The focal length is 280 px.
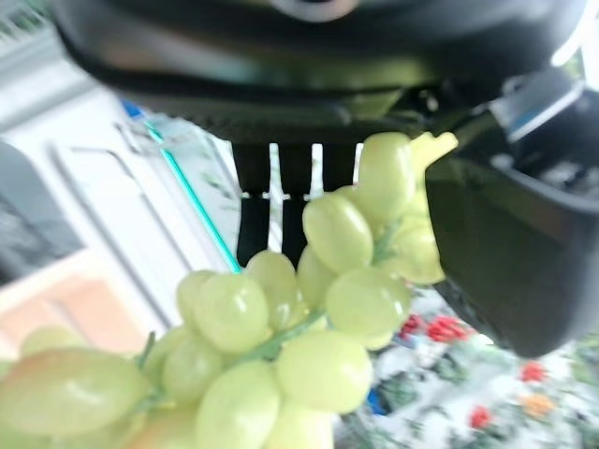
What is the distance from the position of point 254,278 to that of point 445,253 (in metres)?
0.052

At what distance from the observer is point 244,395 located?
2.66 inches

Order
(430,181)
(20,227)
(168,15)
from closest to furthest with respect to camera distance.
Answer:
1. (168,15)
2. (430,181)
3. (20,227)

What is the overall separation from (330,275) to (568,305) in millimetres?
59

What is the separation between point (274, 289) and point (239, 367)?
0.021m

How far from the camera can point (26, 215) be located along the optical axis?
393 mm

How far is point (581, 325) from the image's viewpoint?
0.073 metres

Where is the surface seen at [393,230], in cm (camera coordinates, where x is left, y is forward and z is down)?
(-2.2, 8.0, 0.0)

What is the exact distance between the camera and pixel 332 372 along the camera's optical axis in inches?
2.75

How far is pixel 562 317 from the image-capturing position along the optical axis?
0.072 m

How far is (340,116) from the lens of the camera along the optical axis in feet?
0.207

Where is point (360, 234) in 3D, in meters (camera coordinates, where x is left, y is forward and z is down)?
(-0.013, 0.077, 0.001)

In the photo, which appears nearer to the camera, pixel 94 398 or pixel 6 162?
pixel 94 398

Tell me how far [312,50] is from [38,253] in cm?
48.7

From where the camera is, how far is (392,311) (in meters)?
0.076

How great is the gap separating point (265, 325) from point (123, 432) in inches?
1.83

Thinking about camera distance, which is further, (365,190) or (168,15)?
(365,190)

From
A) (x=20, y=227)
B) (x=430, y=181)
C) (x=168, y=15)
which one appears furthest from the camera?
(x=20, y=227)

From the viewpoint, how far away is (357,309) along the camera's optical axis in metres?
0.075

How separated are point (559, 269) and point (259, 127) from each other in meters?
0.079

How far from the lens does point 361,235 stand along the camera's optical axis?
3.03 inches

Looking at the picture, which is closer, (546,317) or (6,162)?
(546,317)

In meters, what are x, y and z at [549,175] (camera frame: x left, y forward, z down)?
(-0.047, 0.056, -0.011)
